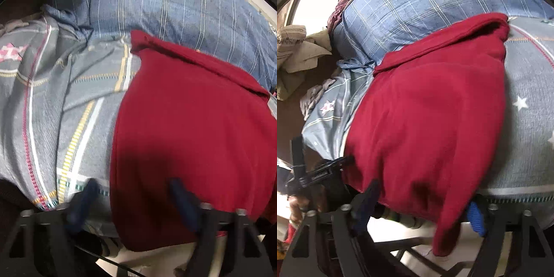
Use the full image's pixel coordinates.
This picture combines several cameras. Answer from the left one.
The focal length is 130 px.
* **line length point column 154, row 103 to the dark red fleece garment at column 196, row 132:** 6.3 centimeters
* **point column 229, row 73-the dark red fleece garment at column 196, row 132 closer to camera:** the dark red fleece garment at column 196, row 132
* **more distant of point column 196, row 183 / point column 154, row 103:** point column 154, row 103
